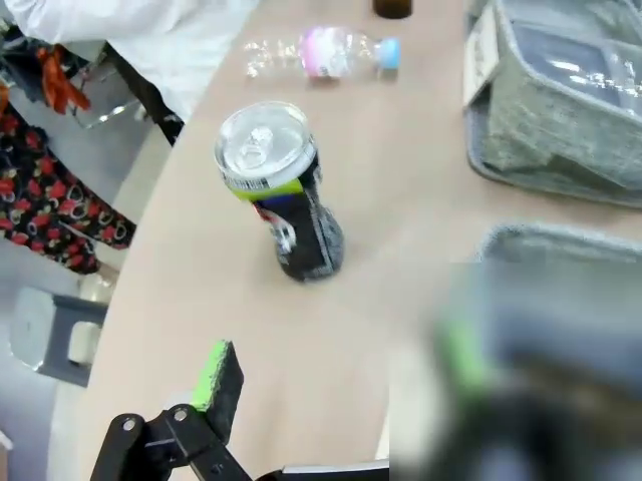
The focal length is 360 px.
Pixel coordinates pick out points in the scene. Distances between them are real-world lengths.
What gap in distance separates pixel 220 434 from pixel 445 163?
28.0 cm

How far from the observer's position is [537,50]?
0.332 m

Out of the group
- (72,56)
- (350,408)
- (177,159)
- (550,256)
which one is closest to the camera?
(550,256)

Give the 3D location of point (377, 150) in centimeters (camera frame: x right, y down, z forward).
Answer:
(5.1, -8.7, 32.1)

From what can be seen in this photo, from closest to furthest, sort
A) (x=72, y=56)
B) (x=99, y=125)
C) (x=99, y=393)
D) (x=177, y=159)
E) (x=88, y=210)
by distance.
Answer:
(x=99, y=393), (x=177, y=159), (x=88, y=210), (x=72, y=56), (x=99, y=125)

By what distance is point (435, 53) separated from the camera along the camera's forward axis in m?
0.362

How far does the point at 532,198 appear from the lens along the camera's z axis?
0.278 metres

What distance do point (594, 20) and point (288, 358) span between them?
21.56 inches

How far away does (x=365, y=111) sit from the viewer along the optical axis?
0.342 metres

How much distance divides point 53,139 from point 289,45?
2.389m

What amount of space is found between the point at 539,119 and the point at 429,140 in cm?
11.9

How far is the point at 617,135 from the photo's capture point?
0.619 ft

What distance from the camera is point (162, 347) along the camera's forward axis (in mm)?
282

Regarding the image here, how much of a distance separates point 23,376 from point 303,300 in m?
1.848

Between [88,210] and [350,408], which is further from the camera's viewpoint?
[88,210]

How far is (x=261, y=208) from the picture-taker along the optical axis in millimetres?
207

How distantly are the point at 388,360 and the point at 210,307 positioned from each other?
0.489 ft

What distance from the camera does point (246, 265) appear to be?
299mm

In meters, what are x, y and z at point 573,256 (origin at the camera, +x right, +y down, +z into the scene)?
(0.165, 0.007, 0.199)

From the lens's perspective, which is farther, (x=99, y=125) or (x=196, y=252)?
(x=99, y=125)

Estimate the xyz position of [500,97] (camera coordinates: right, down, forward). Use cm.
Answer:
(13.8, -11.5, 24.2)

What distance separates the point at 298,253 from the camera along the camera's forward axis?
9.76 inches

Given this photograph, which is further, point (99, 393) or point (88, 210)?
point (88, 210)
